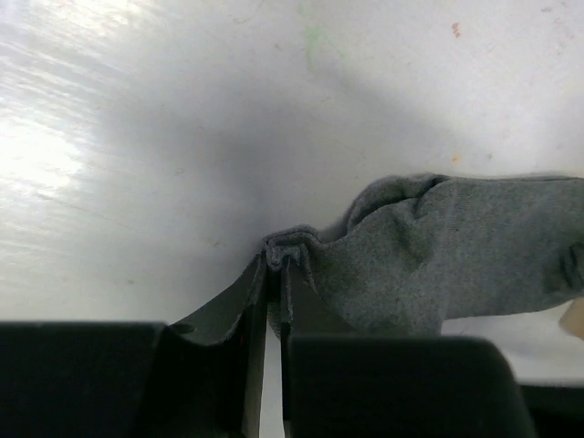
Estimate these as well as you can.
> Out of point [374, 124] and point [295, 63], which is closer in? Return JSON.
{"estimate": "point [295, 63]"}
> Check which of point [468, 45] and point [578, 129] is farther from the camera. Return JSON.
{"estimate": "point [578, 129]"}
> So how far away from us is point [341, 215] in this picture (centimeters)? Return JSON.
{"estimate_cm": 16.1}
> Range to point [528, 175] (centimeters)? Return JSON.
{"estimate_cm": 19.2}
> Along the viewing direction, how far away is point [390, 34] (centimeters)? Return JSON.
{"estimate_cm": 13.6}
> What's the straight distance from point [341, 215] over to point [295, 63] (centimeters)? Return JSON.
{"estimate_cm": 6.7}
